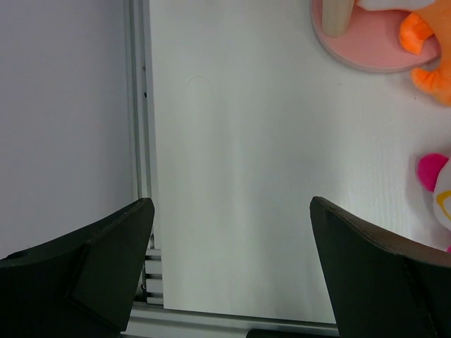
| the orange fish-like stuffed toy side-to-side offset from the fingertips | Right by 19 cm. |
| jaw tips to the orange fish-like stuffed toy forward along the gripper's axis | 21 cm. |
